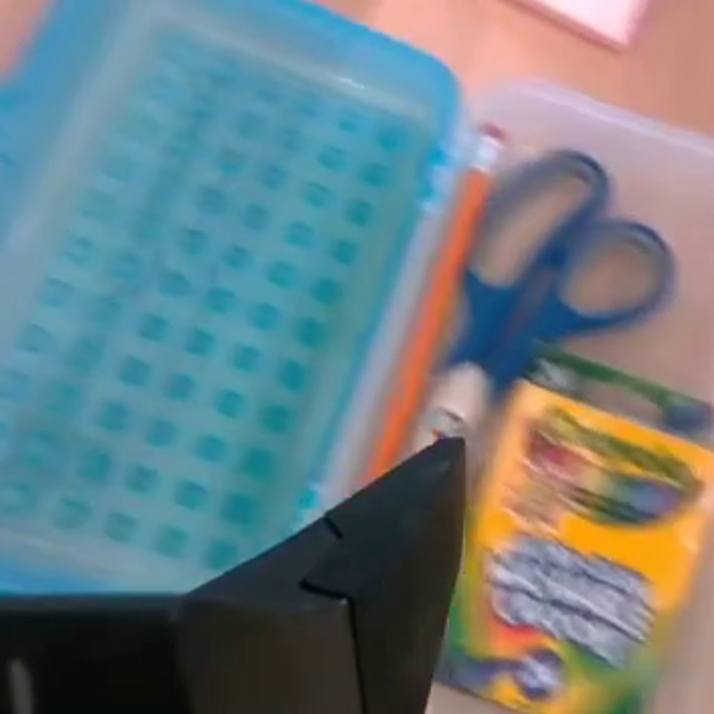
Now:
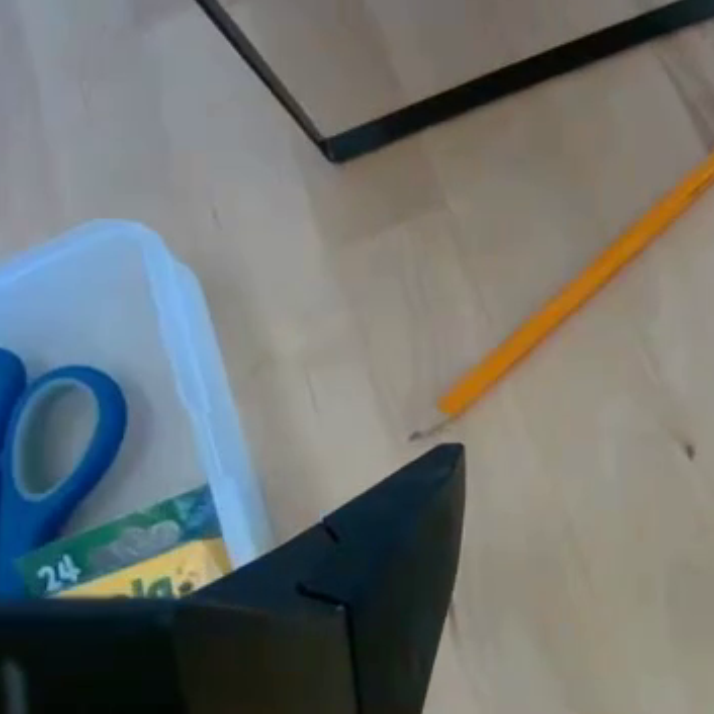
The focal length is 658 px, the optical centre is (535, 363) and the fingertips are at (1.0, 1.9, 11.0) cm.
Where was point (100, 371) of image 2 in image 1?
[671, 251]
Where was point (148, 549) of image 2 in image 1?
[633, 412]
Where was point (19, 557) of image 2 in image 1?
[534, 338]
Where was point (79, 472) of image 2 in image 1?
[608, 311]
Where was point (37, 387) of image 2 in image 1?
[623, 227]
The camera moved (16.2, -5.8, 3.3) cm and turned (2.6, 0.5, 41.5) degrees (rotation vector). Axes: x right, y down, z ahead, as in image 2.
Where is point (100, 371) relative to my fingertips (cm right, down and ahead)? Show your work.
Match in image 1: (671, 251)
Lens distortion: small
With the camera's turn undone = (671, 251) rotated by (-2.6, -0.5, -41.5) degrees = (567, 220)
Disparity in x = 567 - 100 = 467 px
Pixels from centre = 567 - 535 = 32 px
Depth = (focal length * move right - pixels from centre * move ahead) / disparity = (658 * 16.2 - 32 * 3.3) / 467 = (10659.6 - 105.6) / 467 = 10554 / 467 = 22.6 cm
Right of the camera ≈ -15.1 cm
Down from the camera ≈ 0.3 cm
From the fingertips = (right, down, depth) - fingertips = (-15.1, 0.3, 22.6) - (1.0, 1.9, 11.0) = (-16.1, -1.6, 11.6) cm
Between the fingers? no
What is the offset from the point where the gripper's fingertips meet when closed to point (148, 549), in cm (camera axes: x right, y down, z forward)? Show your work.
Match in image 1: (633, 412)
Lens distortion: small
With the camera's turn undone = (633, 412) rotated by (-2.6, -0.5, -41.5) degrees = (646, 364)
Disparity in x = 646 - 148 = 498 px
Pixels from centre = 646 - 535 = 111 px
Depth = (focal length * move right - pixels from centre * move ahead) / disparity = (658 * 16.2 - 111 * 3.3) / 498 = (10659.6 - 366.3) / 498 = 10293.3 / 498 = 20.7 cm
Right of the camera = (x - centre x) * depth / focal length = (148 - 535) * 20.7 / 658 = -12.2 cm
Down from the camera = (y - centre y) * depth / focal length = (549 - 363) * 20.7 / 658 = 5.9 cm
From the fingertips = (right, down, depth) - fingertips = (-12.2, 5.9, 20.7) - (1.0, 1.9, 11.0) = (-13.2, 4.0, 9.7) cm
Between the fingers? no
